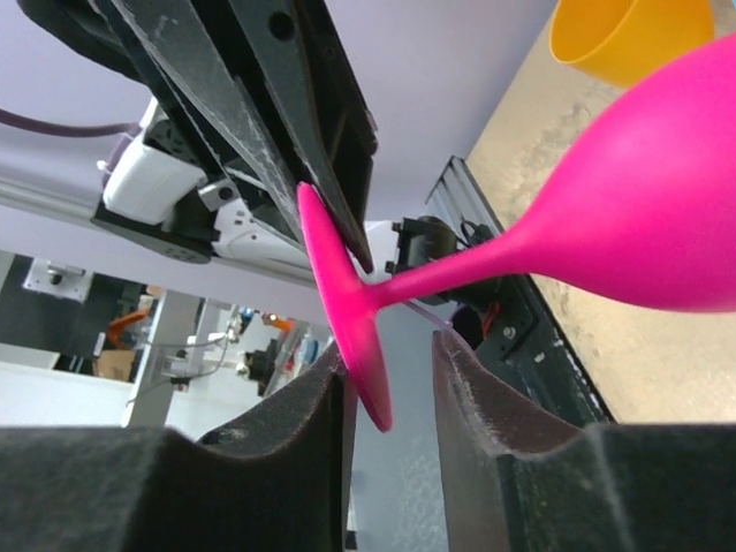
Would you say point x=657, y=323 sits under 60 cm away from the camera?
Yes
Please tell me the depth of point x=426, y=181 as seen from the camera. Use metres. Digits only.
0.870
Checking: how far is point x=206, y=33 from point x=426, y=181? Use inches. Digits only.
28.9
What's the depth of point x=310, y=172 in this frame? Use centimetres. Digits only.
15.4
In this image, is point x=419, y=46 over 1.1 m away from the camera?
No
